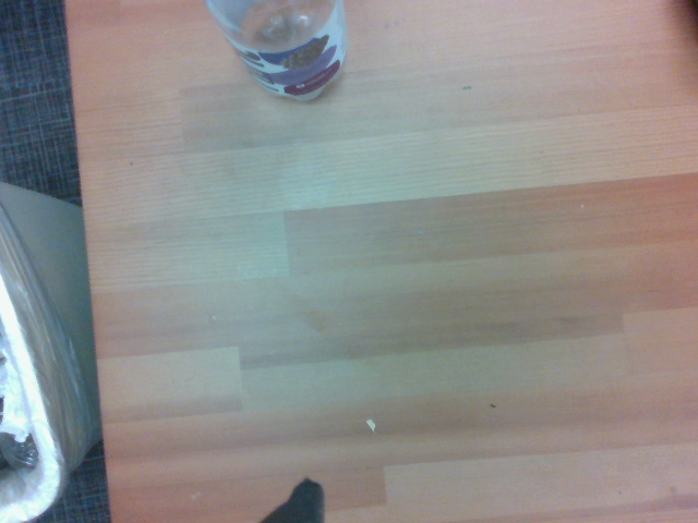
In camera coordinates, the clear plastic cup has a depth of thirty-five centimetres.
